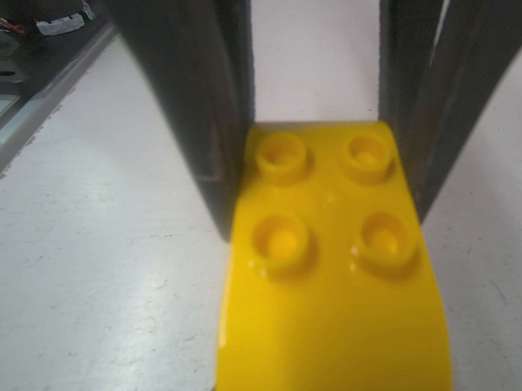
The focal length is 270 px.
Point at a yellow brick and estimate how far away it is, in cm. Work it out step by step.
Location: (309, 240)
Edge pixels: (229, 261), (428, 261)
Size in the image = 428 − 229 = 199 px
Physical size ≈ 3.8 cm
Depth = focal length × physical size ÷ size in the image = 270 × 3.8 ÷ 199 = 5.2 cm
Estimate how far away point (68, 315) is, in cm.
11.1
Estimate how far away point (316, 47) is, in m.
0.30
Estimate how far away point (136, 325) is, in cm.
11.2
